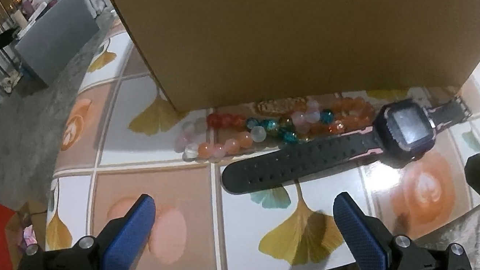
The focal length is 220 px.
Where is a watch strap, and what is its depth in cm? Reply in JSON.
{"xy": [266, 171], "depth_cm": 13.6}
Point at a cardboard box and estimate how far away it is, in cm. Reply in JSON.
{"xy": [254, 8], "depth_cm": 9.6}
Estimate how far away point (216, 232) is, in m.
0.12
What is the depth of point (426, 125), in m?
0.12
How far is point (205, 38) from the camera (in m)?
0.11
